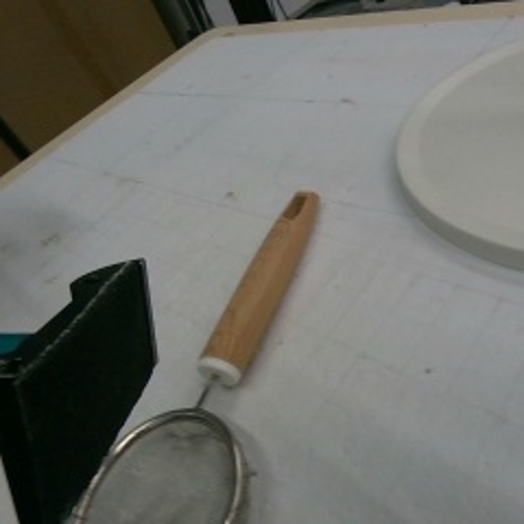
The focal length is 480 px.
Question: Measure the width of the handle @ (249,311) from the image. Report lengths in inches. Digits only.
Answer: 0.8

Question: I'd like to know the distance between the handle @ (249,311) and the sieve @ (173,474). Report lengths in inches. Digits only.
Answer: 2.9

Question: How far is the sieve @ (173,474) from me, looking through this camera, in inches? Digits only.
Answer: 7.4

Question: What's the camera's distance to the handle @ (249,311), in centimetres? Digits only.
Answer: 21.4

